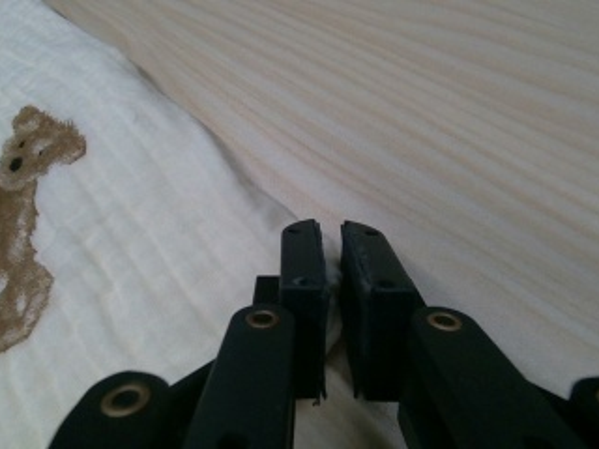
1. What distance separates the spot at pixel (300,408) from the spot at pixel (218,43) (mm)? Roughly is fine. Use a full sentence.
The estimated distance from the spot at pixel (218,43) to the spot at pixel (300,408) is 146 mm.
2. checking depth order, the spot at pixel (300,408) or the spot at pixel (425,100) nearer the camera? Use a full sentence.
Of the spot at pixel (300,408) and the spot at pixel (425,100), the one in front from the camera's view is the spot at pixel (300,408).
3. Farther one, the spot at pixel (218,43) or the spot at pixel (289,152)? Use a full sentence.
As for the spot at pixel (218,43) and the spot at pixel (289,152), the farther away is the spot at pixel (218,43).
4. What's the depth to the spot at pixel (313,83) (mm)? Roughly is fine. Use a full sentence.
The camera is separated from the spot at pixel (313,83) by 155 mm.
